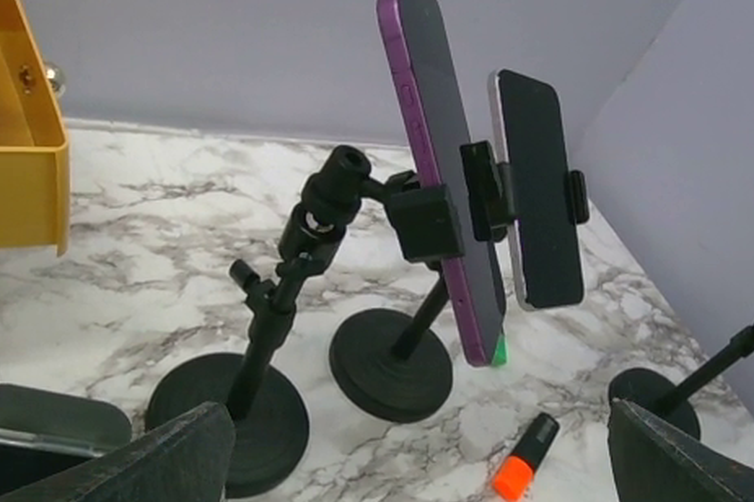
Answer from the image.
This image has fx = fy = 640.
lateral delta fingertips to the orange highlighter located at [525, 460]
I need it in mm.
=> right 73
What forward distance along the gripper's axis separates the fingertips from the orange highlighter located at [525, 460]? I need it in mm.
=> 189
